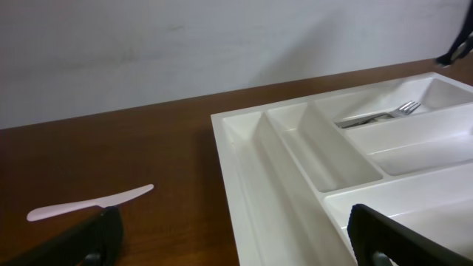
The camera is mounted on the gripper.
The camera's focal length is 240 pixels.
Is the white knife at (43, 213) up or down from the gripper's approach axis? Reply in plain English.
You'd move down.
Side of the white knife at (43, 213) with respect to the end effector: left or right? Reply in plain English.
I'm going with left.
